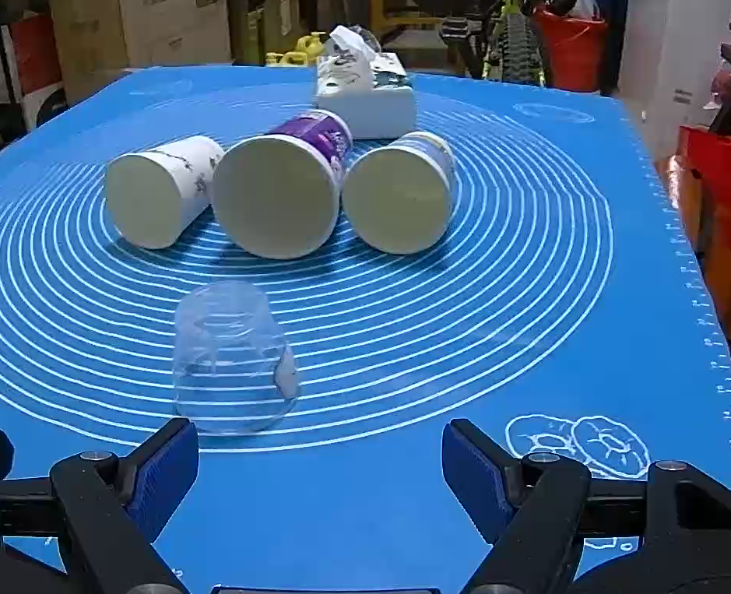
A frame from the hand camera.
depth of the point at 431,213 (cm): 35.2
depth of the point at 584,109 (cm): 62.4
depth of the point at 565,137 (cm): 54.9
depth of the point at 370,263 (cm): 36.6
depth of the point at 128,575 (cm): 5.9
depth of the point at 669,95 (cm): 137.6
